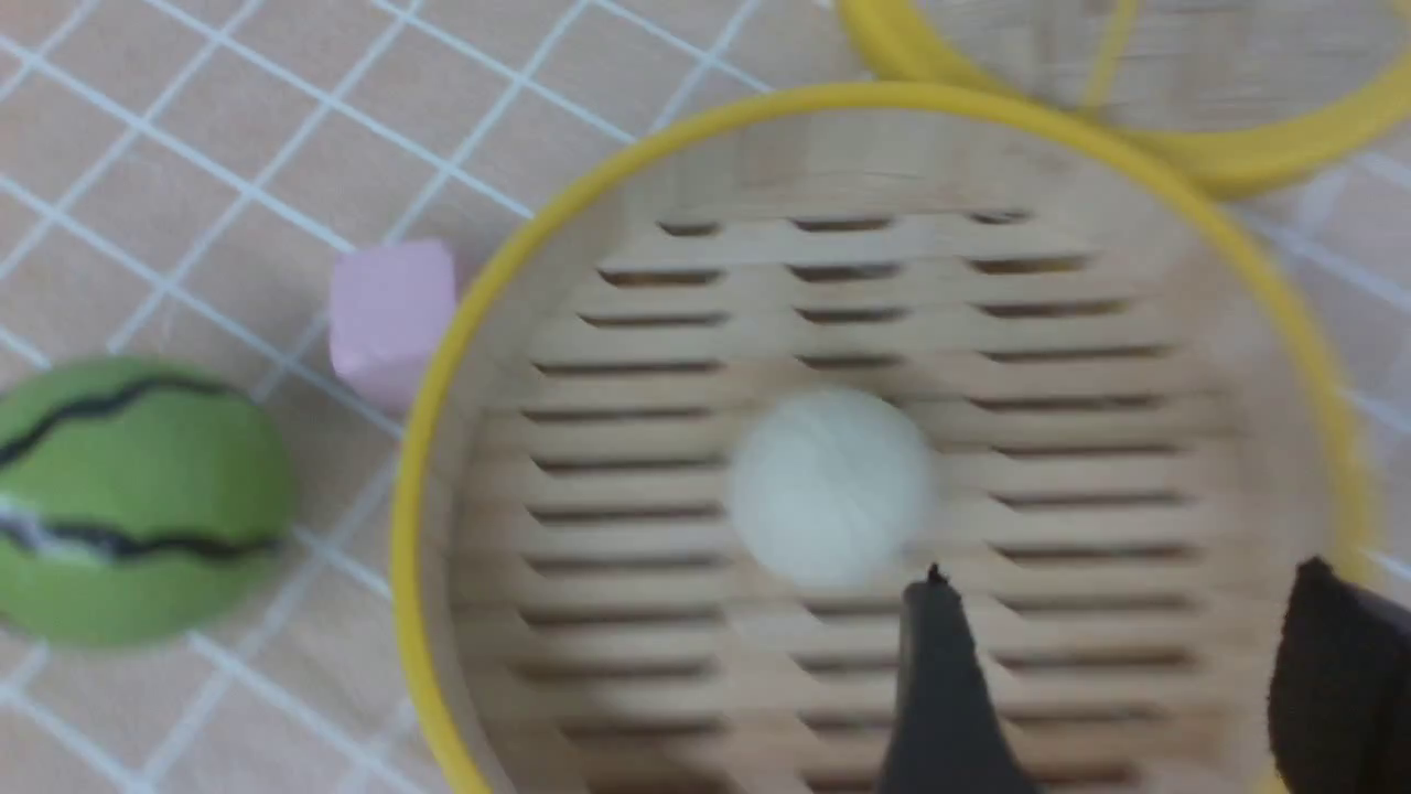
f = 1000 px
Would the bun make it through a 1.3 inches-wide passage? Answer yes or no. no
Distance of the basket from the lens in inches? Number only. 9.3
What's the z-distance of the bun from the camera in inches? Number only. 8.9
